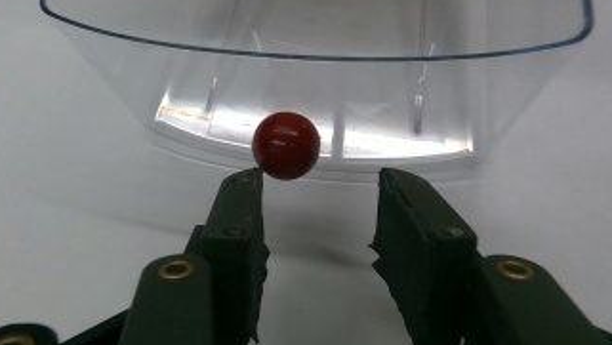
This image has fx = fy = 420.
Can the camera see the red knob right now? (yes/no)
Yes.
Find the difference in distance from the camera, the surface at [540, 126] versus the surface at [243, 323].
About 74 millimetres.
